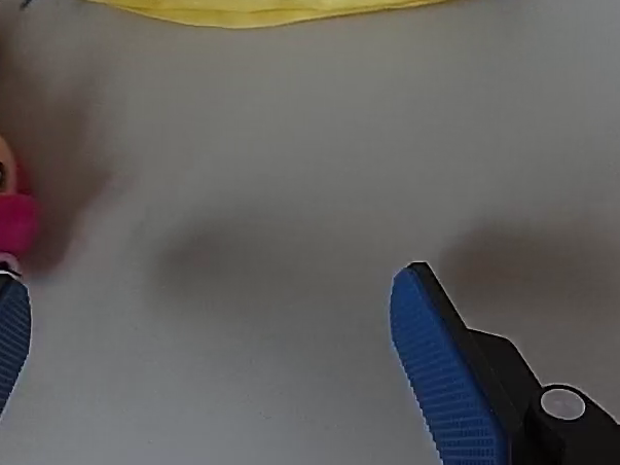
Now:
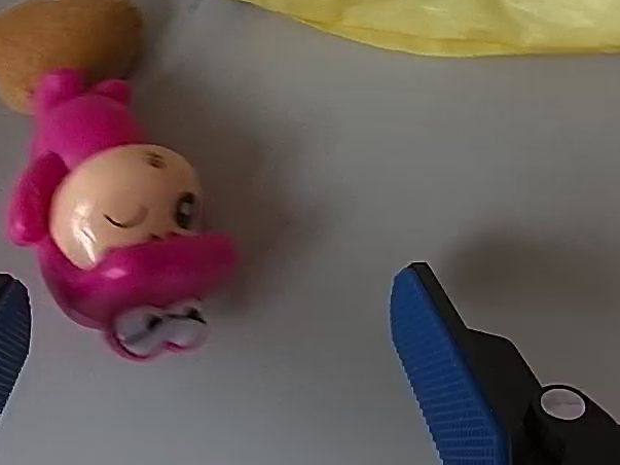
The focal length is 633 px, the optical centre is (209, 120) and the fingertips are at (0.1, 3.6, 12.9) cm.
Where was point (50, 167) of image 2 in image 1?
out of view
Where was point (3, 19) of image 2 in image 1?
out of view
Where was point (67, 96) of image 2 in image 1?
out of view
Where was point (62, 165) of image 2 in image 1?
out of view
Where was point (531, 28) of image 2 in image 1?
out of view
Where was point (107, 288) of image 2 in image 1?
out of view
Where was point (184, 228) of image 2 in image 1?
out of view
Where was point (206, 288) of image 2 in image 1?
[15, 243]
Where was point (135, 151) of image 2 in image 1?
out of view
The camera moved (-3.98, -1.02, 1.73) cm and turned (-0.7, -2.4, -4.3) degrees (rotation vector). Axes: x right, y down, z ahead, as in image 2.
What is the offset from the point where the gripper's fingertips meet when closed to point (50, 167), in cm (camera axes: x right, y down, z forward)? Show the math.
Match in image 1: out of view, so can't triangulate
Estimated depth: about 12.9 cm
Right of the camera = (x - centre x) * depth / focal length = (50 - 209) * 12.9 / 633 = -3.2 cm
Down from the camera = (y - centre y) * depth / focal length = (167 - 120) * 12.9 / 633 = 1.0 cm
From the fingertips = (right, down, depth) - fingertips = (-3.2, 1.0, 12.9) - (0.1, 3.6, 12.9) = (-3.3, -2.6, 0.0) cm
If I closed now, would that point be between the fingertips? no
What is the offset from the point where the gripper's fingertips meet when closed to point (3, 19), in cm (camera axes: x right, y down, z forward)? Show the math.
Match in image 1: out of view, so can't triangulate
Estimated depth: about 16.4 cm
Right of the camera: about -5.6 cm
Down from the camera: about -2.8 cm
From the fingertips = (right, down, depth) - fingertips = (-5.6, -2.8, 16.4) - (0.1, 3.6, 12.9) = (-5.7, -6.4, 3.5) cm
If I closed now, would that point be between the fingertips? no
